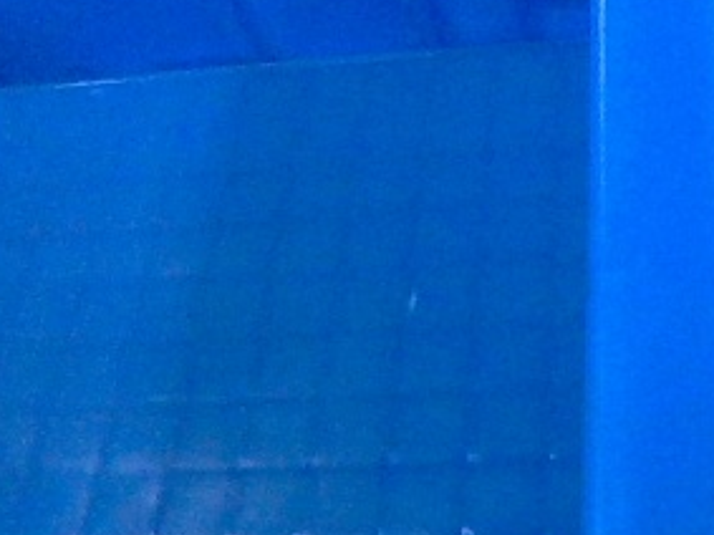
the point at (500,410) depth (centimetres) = 27
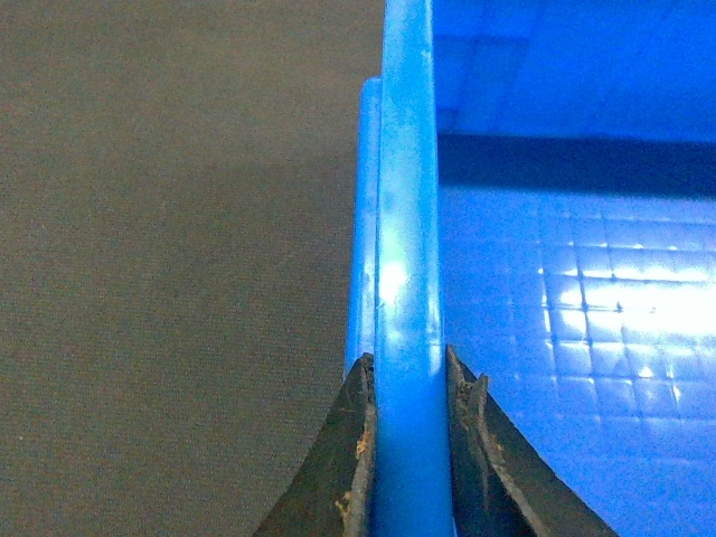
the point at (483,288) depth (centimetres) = 27
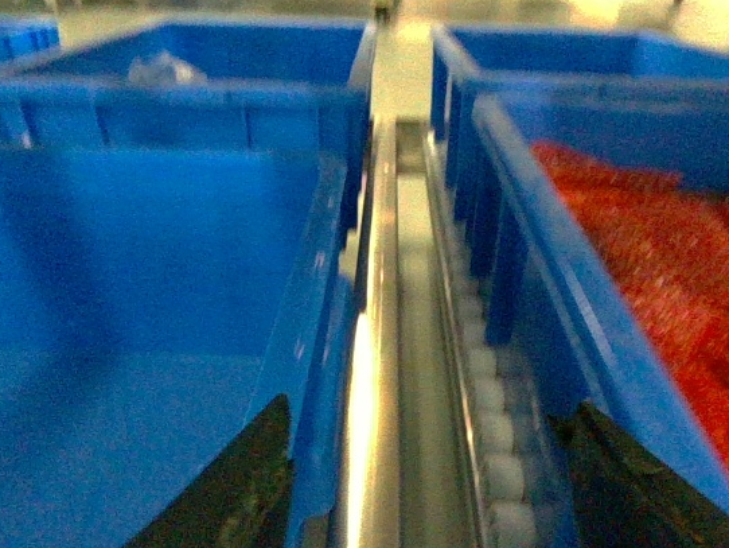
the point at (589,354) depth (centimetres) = 17
